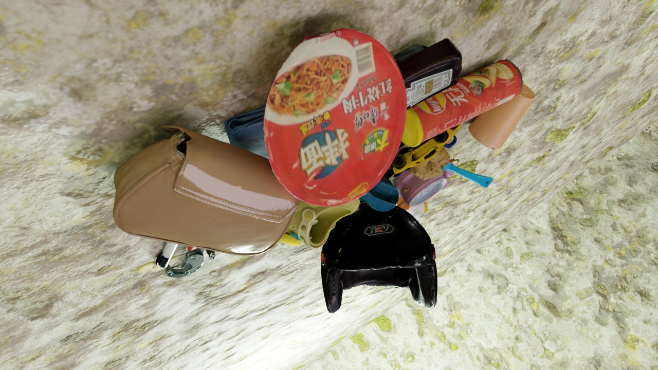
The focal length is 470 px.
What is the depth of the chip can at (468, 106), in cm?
75.7
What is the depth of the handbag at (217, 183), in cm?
54.8
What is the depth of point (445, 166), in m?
0.935
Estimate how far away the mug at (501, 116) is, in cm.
92.2
